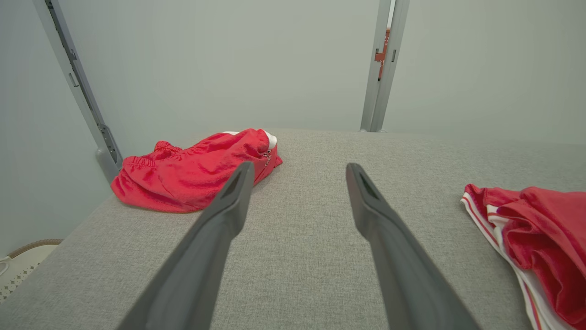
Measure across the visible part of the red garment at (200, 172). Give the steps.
Actual span ≈ 24.8 cm
Edges: (111, 185), (281, 161)
Span in pixels = √((281 − 111)² + (185 − 161)²) = 172 px
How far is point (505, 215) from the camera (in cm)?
21.6
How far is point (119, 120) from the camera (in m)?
0.847
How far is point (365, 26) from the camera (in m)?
0.637
